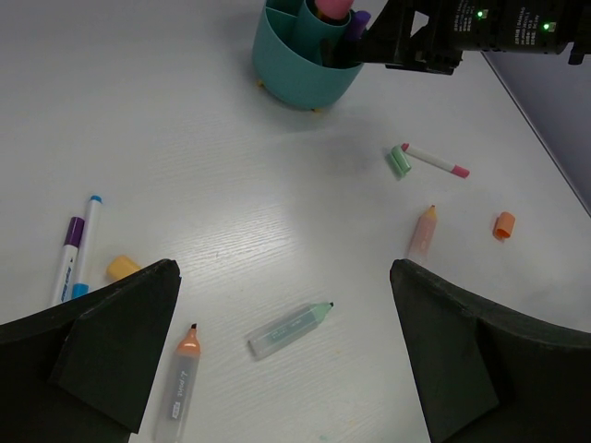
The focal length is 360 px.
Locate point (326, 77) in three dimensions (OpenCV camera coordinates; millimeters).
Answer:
(37, -192, 466)

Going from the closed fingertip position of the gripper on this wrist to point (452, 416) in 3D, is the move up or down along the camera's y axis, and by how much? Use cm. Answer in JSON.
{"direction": "down", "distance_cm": 3.4}

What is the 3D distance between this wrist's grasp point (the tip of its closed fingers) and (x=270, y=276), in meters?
0.26

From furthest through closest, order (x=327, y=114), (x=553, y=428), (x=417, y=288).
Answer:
(x=327, y=114) → (x=417, y=288) → (x=553, y=428)

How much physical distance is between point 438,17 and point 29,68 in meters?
0.44

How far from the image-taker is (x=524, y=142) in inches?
26.79

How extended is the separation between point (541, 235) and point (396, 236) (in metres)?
0.29

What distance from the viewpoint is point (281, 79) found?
1.553ft

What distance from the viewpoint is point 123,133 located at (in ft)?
1.34

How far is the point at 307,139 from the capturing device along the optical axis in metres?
0.50

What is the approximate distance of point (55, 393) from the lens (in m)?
0.08

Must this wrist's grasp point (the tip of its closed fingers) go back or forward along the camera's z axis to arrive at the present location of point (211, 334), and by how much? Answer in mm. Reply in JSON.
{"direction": "forward", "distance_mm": 208}

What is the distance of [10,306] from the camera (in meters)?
0.31

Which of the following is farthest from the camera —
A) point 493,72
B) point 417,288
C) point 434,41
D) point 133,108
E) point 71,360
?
point 493,72

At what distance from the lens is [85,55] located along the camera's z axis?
1.410 ft

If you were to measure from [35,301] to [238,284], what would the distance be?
0.601ft

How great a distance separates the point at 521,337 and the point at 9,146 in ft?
1.49

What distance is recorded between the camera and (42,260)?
0.33 metres

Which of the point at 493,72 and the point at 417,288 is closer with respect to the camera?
the point at 417,288

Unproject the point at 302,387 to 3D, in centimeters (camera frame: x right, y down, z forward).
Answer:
(0.4, 16.4, 36.8)

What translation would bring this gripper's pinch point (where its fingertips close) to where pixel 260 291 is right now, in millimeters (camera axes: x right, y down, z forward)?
(-35, 54, 243)

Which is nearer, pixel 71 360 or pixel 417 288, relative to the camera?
pixel 71 360

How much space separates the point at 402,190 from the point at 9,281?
1.526 ft

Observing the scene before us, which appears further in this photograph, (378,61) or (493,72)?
(493,72)

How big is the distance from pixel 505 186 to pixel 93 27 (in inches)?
25.80

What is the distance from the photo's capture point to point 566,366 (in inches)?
2.10

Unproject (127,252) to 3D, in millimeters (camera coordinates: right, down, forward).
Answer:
(-170, 26, 360)
